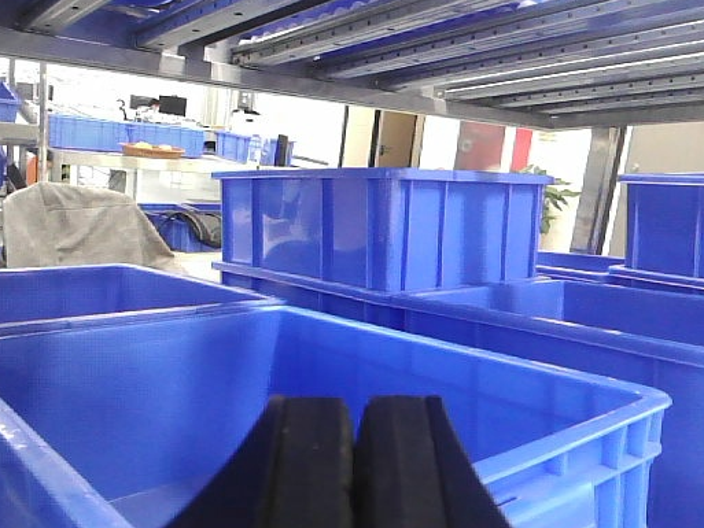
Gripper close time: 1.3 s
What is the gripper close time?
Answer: 1.3 s
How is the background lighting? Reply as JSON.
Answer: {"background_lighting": "bright, overexposed in places"}
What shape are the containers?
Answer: Rectangular
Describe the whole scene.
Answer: Many blue plastic bins sit on and around metal shelving in what looks like a workshop or storage area. Dark gripper fingers reach in from the bottom edge. Behind the bins are a grey-beige cloth cover, more blue containers and some doors.
how about the open blue bin located at x=165, y=388, is it farther than 30 cm from the camera
Write 1 for yes and 0 for no.
Answer: 1
